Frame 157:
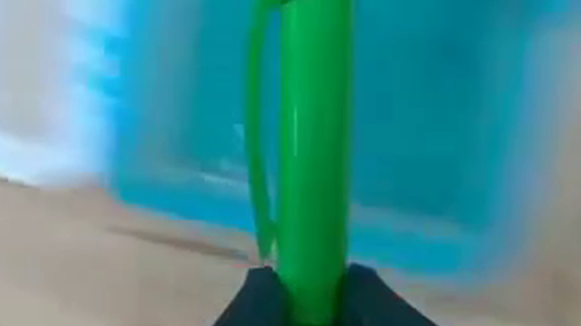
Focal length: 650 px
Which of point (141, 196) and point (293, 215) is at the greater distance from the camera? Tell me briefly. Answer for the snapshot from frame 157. My answer is point (141, 196).
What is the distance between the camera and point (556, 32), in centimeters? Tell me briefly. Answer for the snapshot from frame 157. That's 20.0 centimeters.
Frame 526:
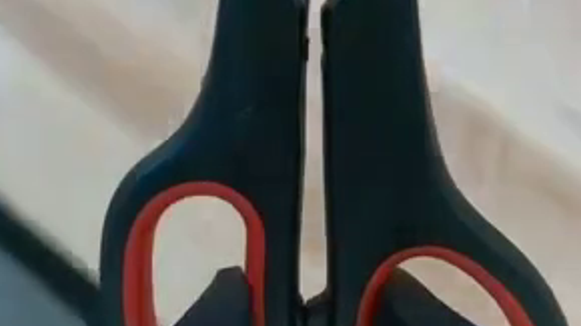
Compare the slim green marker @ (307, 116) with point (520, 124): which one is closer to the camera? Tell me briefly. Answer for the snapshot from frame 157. The slim green marker @ (307, 116) is closer.
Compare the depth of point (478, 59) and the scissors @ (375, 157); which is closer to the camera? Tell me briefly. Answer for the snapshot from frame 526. The closer one is the scissors @ (375, 157).
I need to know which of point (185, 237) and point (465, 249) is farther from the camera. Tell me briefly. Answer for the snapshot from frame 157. Point (185, 237) is farther.
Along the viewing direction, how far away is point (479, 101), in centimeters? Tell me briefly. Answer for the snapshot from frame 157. 20.7 centimeters or so.
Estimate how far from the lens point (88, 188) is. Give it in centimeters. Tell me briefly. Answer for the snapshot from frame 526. It's about 26.2 centimeters away.
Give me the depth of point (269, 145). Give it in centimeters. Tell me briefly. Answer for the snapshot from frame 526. Somewhere near 9.3 centimeters.
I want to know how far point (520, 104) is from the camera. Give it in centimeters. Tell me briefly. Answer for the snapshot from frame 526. I'd say 20.8 centimeters.
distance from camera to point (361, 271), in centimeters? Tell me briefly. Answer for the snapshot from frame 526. The camera is 9.5 centimeters from point (361, 271).
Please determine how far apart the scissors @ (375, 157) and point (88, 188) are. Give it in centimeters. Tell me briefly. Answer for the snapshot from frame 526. It comes to 19.4 centimeters.
